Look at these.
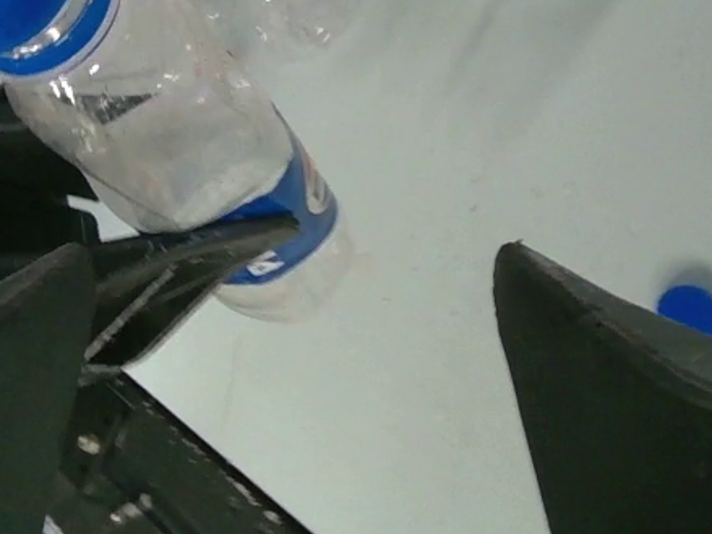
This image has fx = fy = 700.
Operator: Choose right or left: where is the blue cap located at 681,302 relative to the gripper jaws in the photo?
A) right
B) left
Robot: A
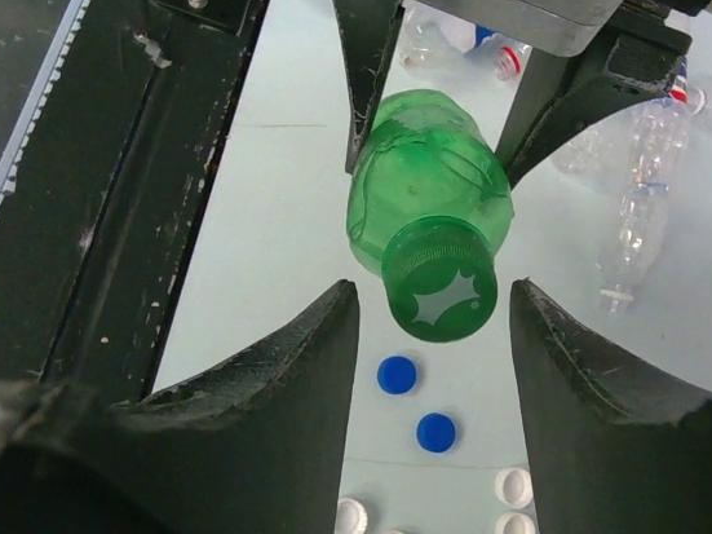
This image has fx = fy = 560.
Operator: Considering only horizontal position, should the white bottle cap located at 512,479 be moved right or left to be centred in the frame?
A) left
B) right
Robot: A
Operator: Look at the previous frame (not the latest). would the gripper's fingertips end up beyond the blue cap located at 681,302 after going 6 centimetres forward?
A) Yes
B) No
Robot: B
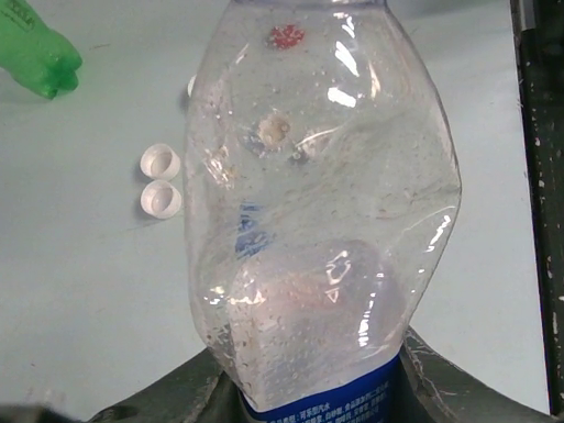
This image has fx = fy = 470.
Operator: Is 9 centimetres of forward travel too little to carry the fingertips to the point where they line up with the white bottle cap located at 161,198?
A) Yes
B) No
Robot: A
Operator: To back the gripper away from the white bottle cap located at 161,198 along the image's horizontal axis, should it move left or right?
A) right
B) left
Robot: A
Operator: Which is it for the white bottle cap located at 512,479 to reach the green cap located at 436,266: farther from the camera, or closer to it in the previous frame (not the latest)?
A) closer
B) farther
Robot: A
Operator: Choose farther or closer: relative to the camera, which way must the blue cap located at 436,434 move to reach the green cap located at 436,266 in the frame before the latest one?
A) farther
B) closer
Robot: B
